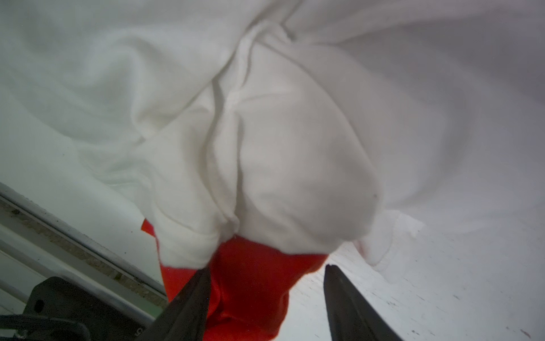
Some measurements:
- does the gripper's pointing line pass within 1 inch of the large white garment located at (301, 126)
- nope
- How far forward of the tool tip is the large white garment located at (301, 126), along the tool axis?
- 0.7 centimeters
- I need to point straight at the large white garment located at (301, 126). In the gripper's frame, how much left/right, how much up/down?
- right: 1.3 centimeters / up: 6.9 centimeters
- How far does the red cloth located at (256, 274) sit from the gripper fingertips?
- 1.4 centimeters
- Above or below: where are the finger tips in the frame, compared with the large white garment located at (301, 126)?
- below
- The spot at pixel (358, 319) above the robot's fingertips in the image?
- nope
